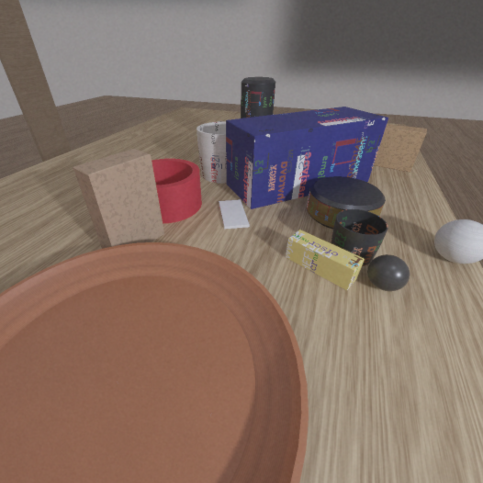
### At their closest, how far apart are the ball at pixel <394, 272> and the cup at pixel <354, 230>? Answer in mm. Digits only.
8

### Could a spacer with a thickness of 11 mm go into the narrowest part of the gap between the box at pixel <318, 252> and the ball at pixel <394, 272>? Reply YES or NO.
NO

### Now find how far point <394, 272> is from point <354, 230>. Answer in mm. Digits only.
77

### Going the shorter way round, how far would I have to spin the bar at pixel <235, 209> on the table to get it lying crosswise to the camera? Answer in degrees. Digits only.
80

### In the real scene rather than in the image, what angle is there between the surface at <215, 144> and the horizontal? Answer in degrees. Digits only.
89

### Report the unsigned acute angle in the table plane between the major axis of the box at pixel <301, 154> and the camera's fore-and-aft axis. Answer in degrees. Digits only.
63

